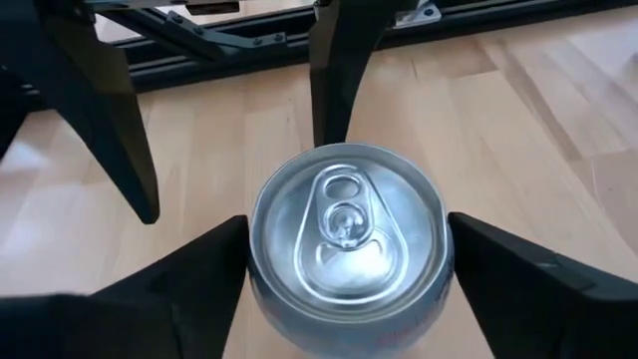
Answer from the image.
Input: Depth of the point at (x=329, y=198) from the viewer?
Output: 10 centimeters
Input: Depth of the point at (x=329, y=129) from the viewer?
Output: 13 centimeters
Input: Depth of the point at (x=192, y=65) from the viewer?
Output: 32 centimeters
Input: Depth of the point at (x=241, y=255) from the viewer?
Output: 10 centimeters
